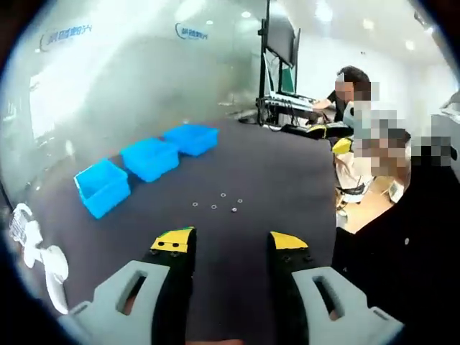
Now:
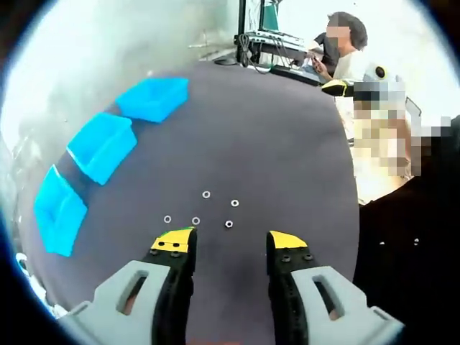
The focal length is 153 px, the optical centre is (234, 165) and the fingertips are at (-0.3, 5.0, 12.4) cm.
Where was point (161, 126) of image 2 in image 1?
[197, 158]
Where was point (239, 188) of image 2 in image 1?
[245, 202]
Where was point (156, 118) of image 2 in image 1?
[193, 153]
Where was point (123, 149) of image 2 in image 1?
[168, 165]
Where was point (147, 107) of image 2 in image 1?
[190, 143]
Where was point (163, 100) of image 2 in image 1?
[202, 141]
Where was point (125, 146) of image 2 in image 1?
[170, 164]
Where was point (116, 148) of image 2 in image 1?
[163, 162]
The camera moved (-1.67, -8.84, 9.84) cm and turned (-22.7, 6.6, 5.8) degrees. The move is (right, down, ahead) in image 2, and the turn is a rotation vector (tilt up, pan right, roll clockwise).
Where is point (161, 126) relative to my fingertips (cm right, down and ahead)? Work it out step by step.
In image 1: (197, 158)
Lens distortion: too large to triangulate
Estimated depth ≈ 27.3 cm
Right of the camera ≈ -14.6 cm
Down from the camera ≈ -7.8 cm
From the fingertips = (right, down, depth) - fingertips = (-14.6, -7.8, 27.3) - (-0.3, 5.0, 12.4) = (-14.3, -12.8, 14.9) cm
Between the fingers? no
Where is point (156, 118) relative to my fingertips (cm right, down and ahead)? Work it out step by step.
In image 1: (193, 153)
Lens distortion: too large to triangulate
Estimated depth ≈ 27.3 cm
Right of the camera ≈ -16.0 cm
Down from the camera ≈ -9.6 cm
From the fingertips = (right, down, depth) - fingertips = (-16.0, -9.6, 27.3) - (-0.3, 5.0, 12.4) = (-15.7, -14.6, 14.9) cm
Between the fingers? no
